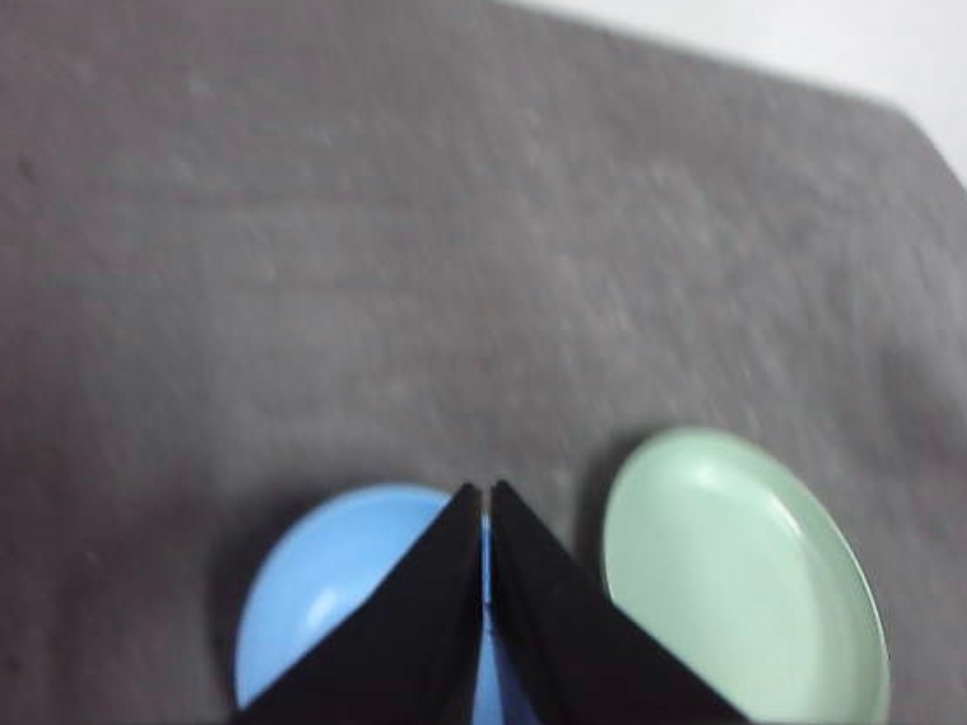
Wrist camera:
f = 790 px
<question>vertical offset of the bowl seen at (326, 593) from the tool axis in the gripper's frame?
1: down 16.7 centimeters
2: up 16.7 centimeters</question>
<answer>1</answer>
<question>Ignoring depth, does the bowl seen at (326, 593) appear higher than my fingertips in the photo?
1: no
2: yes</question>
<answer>1</answer>
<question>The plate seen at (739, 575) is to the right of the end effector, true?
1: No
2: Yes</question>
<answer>2</answer>
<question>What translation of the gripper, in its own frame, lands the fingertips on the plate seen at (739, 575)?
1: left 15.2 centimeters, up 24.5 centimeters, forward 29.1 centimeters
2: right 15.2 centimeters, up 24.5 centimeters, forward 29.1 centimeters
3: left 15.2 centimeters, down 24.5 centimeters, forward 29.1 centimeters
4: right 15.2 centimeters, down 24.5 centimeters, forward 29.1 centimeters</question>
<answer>4</answer>
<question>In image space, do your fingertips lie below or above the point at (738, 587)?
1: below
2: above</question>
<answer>2</answer>
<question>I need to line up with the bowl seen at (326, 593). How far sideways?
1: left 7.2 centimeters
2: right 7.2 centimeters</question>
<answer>1</answer>
